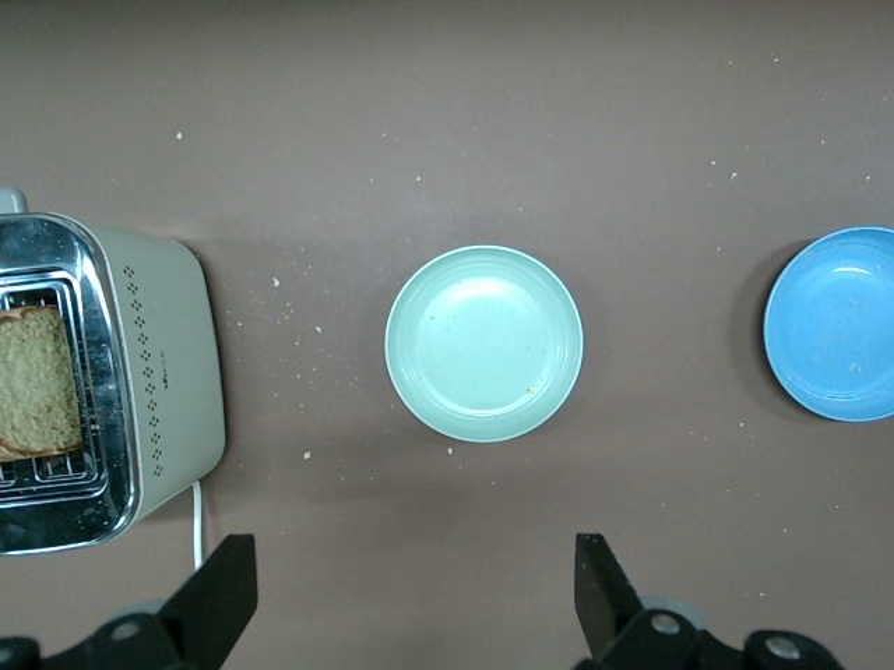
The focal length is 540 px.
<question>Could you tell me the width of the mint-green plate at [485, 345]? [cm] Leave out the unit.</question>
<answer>19.9</answer>
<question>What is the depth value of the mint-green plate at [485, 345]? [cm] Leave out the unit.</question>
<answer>56.0</answer>
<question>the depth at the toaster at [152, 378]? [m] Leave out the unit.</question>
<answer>0.423</answer>
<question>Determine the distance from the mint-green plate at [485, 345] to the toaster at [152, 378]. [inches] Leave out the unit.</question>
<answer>12.0</answer>
